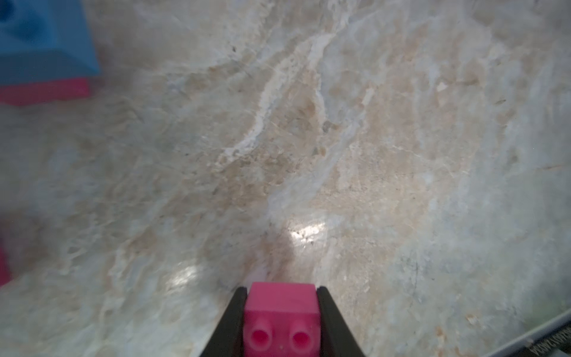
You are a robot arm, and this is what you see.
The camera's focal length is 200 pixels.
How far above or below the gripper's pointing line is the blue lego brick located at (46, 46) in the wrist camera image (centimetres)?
up: 9.5 centimetres
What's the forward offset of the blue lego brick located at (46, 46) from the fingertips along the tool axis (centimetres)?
0.7 centimetres
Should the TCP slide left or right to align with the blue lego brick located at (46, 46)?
left
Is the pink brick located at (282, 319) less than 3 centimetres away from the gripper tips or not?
yes
